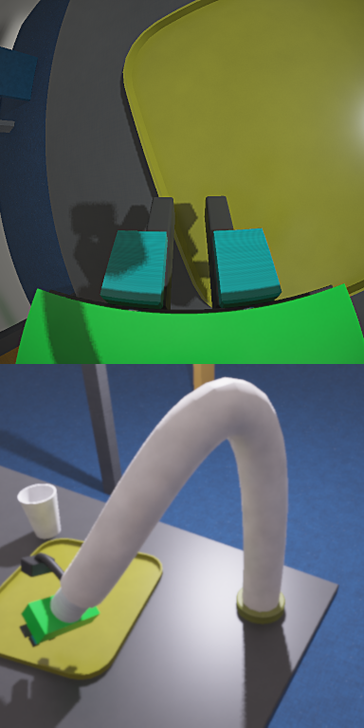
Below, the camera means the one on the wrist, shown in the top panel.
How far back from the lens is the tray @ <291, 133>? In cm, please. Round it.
roughly 11 cm

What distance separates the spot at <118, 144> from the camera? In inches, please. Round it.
roughly 7 in

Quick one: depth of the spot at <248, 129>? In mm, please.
roughly 126 mm

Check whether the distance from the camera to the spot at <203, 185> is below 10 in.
yes

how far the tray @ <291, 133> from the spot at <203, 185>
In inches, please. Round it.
roughly 3 in

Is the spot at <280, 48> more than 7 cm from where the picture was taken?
yes

